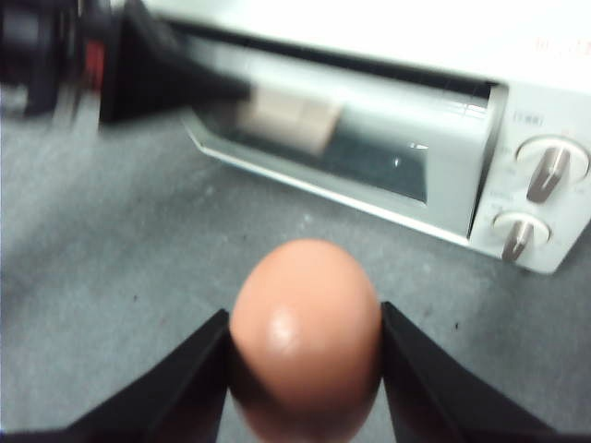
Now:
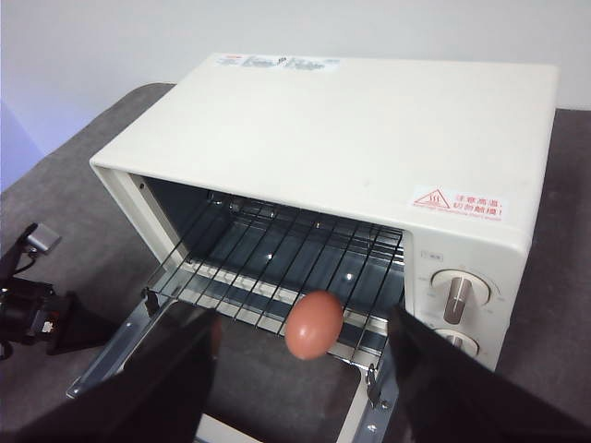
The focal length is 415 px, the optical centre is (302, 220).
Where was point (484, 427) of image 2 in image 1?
on the gripper
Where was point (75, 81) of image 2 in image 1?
out of view
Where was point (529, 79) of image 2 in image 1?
out of view
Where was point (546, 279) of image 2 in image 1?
out of view
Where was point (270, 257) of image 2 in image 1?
hidden
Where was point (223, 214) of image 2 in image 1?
hidden
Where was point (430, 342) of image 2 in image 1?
on the gripper
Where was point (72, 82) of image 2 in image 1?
out of view
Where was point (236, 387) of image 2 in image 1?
hidden
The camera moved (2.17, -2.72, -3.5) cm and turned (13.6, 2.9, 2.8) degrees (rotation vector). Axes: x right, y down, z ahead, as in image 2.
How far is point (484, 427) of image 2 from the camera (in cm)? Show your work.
Match in image 1: it moves with the camera, so can't triangulate
Depth ≈ 6.9 cm
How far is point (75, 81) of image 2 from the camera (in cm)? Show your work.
Match in image 1: out of view, so can't triangulate
Depth ≈ 100.7 cm
